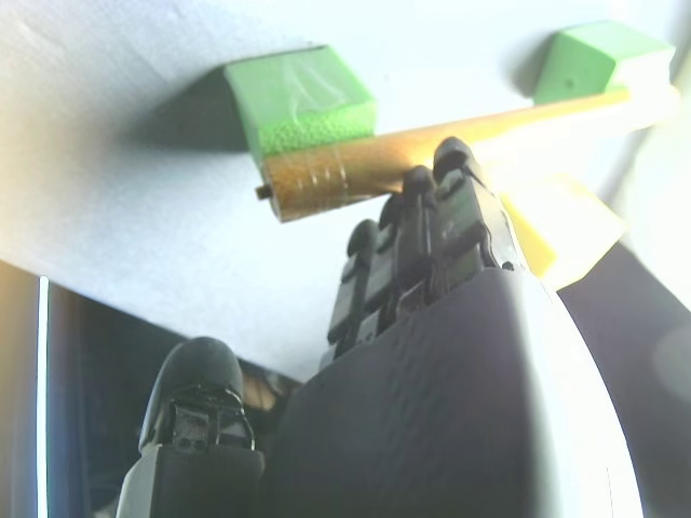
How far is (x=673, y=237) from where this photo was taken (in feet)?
1.65

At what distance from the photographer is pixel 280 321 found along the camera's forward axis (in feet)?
1.38

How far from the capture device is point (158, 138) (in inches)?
7.93

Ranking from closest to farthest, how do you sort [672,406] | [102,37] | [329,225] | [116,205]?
1. [102,37]
2. [116,205]
3. [329,225]
4. [672,406]

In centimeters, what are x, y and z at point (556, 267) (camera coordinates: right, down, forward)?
(19.9, -0.9, 37.8)

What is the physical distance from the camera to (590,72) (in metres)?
0.26

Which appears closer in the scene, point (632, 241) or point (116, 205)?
point (116, 205)

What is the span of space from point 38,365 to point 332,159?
1.717 ft

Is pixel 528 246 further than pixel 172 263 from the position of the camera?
Yes

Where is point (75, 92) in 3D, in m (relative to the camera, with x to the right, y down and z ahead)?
(-0.141, -0.088, 0.167)

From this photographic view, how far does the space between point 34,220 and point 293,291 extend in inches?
8.62

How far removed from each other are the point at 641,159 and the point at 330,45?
0.49 meters

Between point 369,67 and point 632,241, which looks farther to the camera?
point 632,241

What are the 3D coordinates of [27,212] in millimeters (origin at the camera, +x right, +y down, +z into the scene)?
(-196, -36, 199)

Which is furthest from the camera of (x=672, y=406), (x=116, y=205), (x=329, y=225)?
(x=672, y=406)

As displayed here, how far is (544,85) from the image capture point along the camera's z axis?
29.5cm

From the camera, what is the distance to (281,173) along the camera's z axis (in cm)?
15.6

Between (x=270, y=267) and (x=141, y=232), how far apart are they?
11.2 cm

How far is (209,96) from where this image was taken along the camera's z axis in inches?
7.73

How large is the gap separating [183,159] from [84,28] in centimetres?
7.7

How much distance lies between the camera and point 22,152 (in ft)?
0.58

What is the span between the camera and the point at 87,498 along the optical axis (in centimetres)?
41.5

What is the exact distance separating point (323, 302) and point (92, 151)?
0.28 metres
